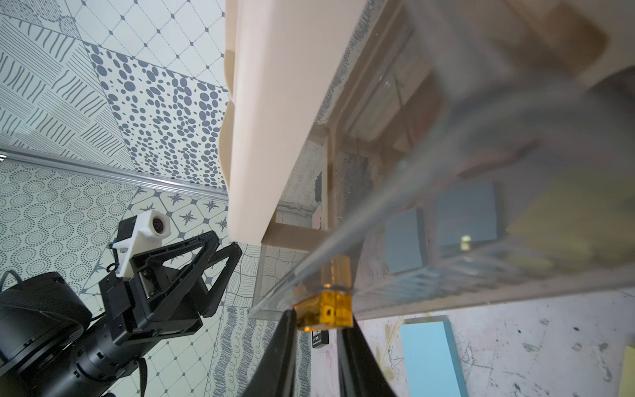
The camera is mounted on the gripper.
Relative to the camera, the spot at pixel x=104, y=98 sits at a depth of 508 millimeters.
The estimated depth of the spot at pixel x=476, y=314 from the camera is 232 millimeters.
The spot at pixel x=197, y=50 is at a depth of 427 millimeters.
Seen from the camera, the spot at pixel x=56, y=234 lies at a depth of 583 millimeters.
